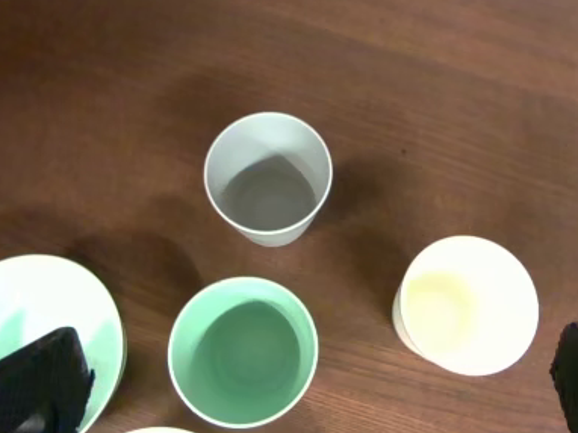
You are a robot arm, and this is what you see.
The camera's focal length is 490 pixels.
> Suppose I flip the picture like a mirror. Where does the green cup near x=242, y=350 land relative to the white cup near x=465, y=305: left or right?
a. left
b. right
b. right
> To bring the white cup near x=465, y=305 toward the green cup near x=242, y=350, should the gripper drag it leftward in the image?
a. yes
b. no
a. yes
